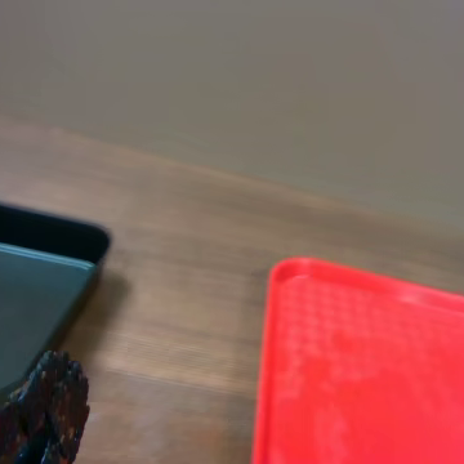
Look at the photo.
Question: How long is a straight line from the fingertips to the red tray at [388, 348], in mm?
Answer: 302

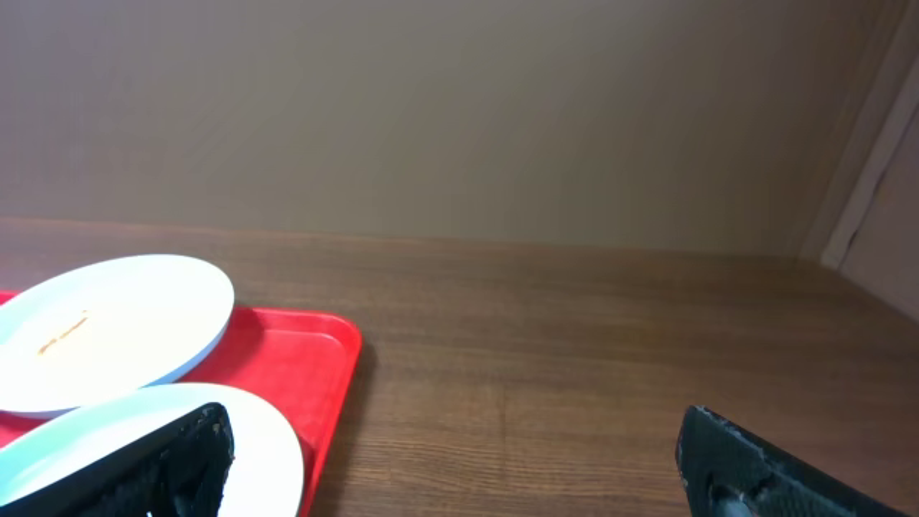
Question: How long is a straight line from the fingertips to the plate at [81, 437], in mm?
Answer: 311

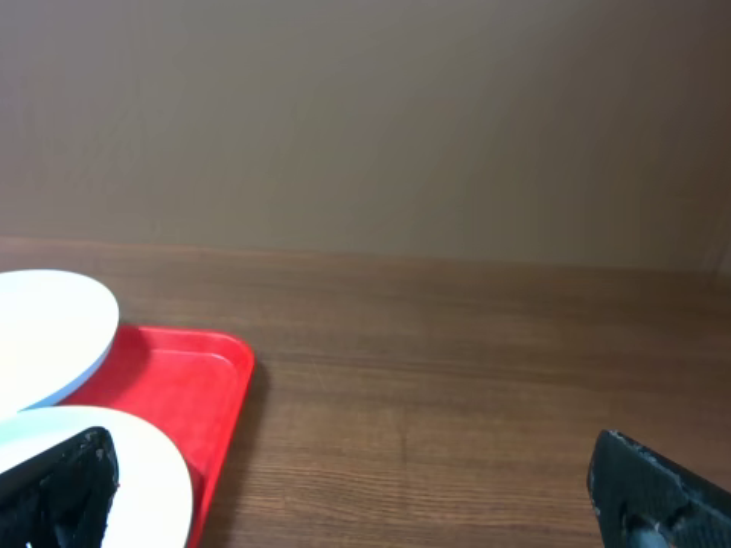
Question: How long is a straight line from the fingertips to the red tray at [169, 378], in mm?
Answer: 324

